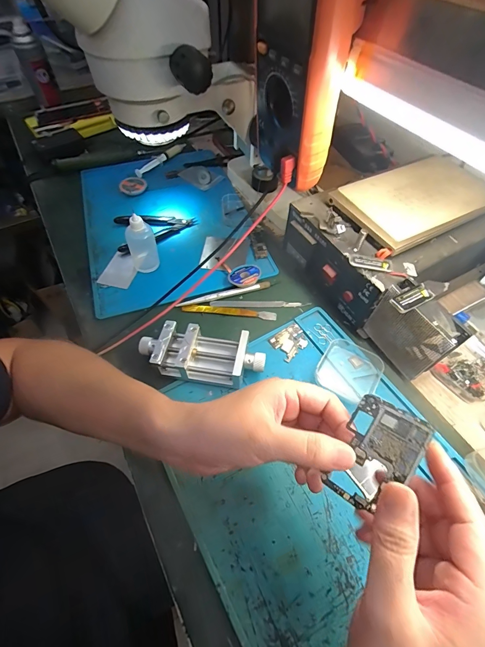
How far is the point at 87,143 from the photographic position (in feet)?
2.03

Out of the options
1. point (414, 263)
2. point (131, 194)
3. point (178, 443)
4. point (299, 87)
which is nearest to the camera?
point (178, 443)

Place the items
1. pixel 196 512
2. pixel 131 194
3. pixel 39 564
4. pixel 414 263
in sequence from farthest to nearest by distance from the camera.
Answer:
pixel 131 194 > pixel 39 564 > pixel 414 263 > pixel 196 512

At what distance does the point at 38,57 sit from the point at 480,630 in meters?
0.96

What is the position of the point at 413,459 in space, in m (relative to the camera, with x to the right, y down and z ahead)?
(0.108, 0.086, 0.197)

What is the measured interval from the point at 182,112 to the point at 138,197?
211 millimetres

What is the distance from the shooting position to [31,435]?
112.9 centimetres

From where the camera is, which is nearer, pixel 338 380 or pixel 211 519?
pixel 211 519

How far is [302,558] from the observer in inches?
10.22

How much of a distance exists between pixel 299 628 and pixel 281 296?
32.4 cm

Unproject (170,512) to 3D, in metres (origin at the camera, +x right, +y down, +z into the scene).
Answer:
(-0.064, 0.169, 0.279)

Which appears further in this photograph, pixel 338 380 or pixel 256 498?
pixel 338 380

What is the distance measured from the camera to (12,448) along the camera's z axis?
1.09 meters

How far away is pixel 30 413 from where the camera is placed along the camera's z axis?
12.33 inches

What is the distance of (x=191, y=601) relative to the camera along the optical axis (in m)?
0.24

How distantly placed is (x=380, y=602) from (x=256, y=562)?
13.1 centimetres

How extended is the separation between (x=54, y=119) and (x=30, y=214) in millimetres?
311

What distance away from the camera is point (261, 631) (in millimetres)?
234

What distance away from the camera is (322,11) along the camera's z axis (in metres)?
0.20

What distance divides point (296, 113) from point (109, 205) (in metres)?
0.35

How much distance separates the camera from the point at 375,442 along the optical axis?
209 millimetres

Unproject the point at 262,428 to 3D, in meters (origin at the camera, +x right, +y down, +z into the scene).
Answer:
(0.013, 0.068, 0.203)
